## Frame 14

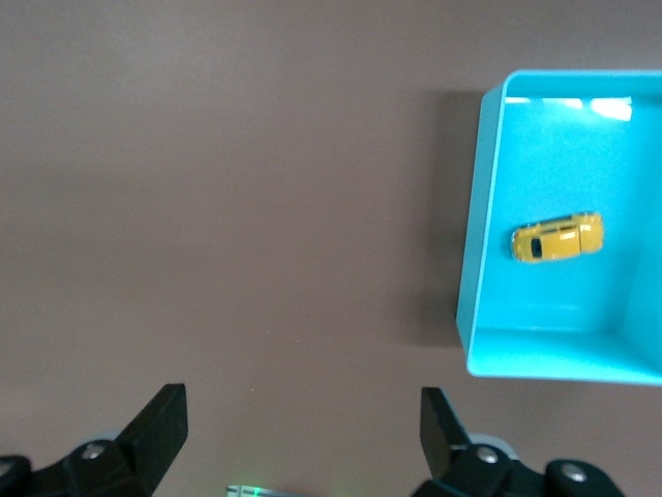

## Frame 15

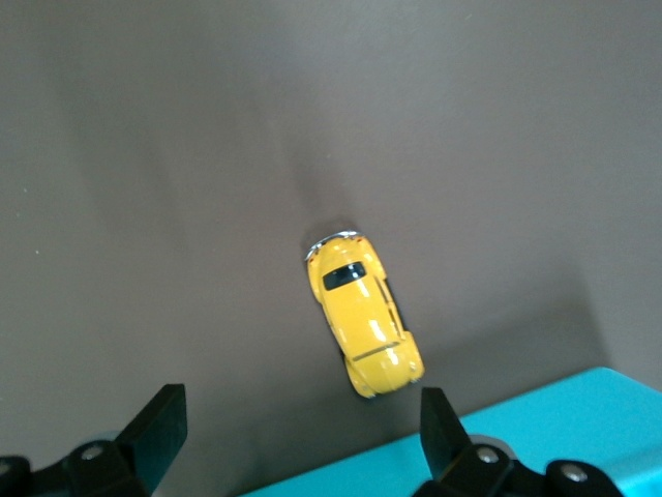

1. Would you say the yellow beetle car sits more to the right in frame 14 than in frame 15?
yes
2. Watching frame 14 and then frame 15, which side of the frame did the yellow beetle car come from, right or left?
right
